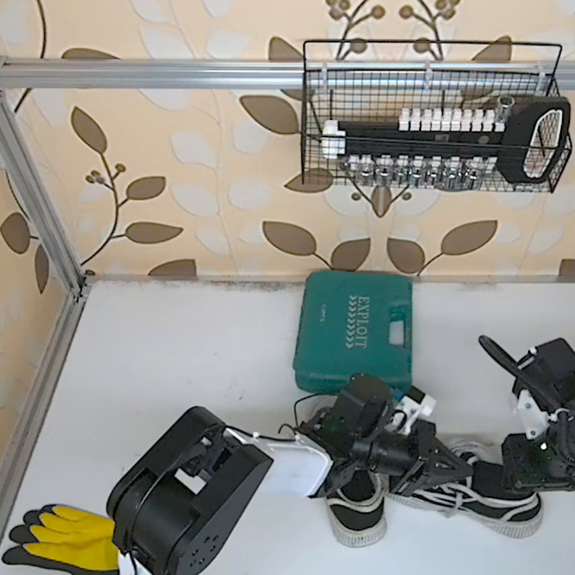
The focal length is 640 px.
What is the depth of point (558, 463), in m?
0.72
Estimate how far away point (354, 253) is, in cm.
122.5
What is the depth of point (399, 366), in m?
1.04
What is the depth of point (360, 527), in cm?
86.4
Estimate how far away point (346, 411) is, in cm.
78.0
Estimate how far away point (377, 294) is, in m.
1.14
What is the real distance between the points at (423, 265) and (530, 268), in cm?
20.9
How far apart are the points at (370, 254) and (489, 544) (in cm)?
58.0
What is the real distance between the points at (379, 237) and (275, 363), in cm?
32.4
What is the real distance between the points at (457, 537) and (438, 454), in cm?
13.4
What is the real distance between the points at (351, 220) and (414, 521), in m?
0.54
